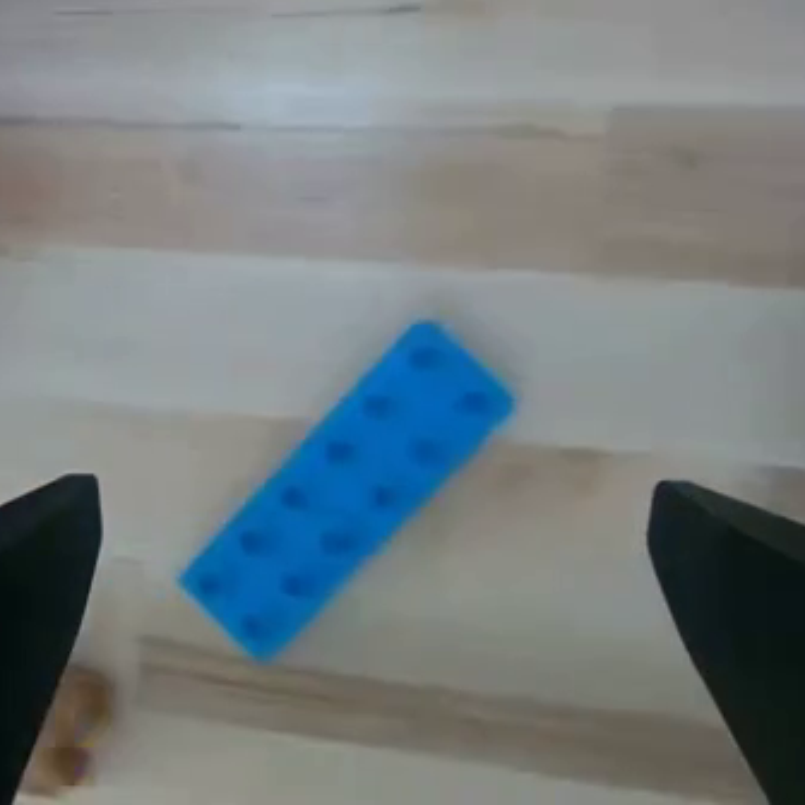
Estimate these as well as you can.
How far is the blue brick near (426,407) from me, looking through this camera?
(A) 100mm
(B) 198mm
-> B
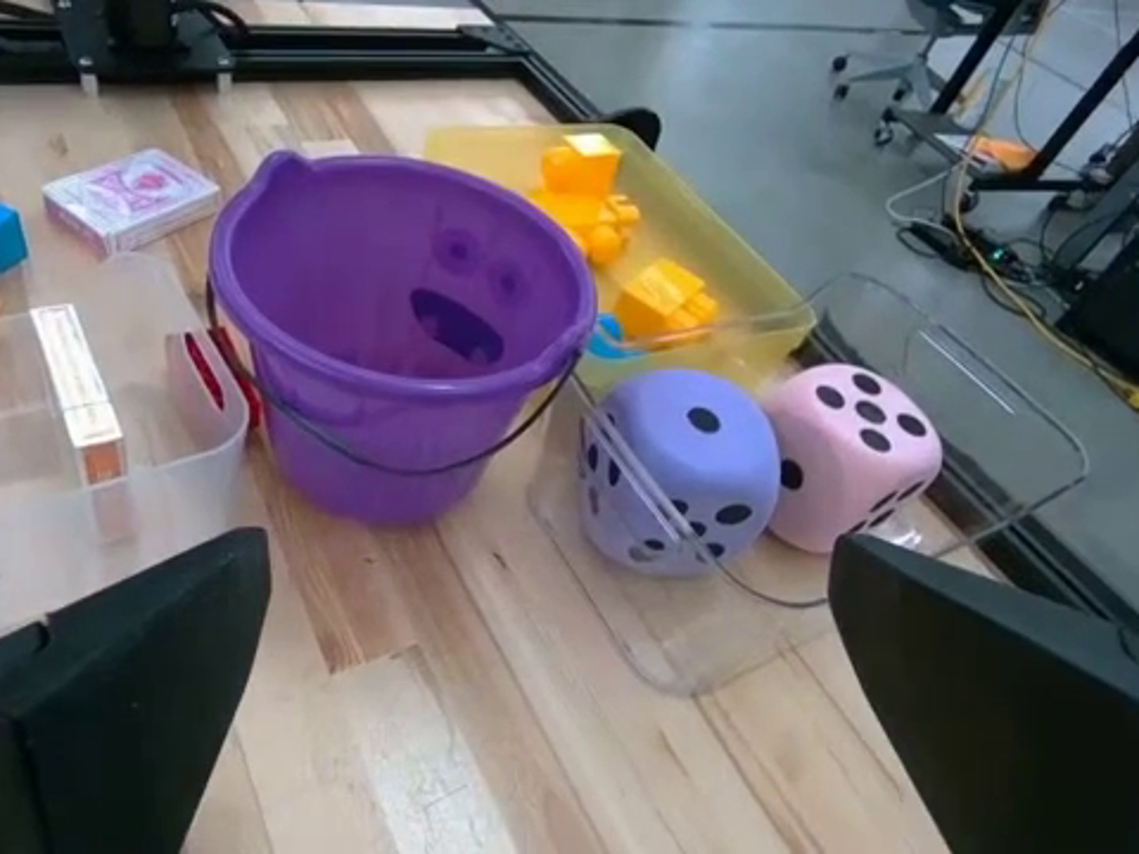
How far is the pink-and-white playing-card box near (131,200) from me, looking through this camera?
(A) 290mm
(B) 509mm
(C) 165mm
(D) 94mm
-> B
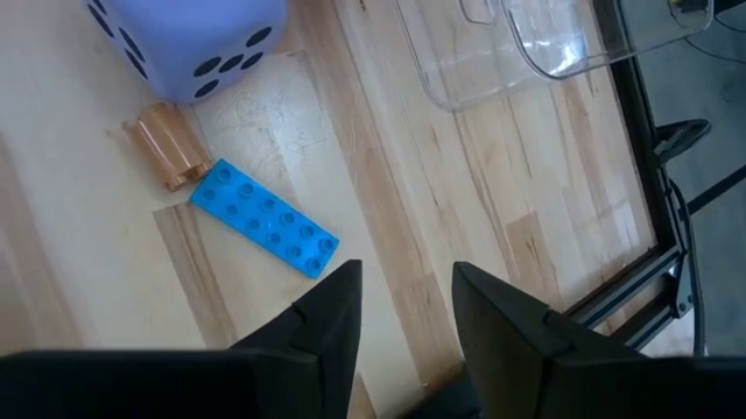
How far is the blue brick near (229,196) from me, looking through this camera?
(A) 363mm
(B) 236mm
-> B
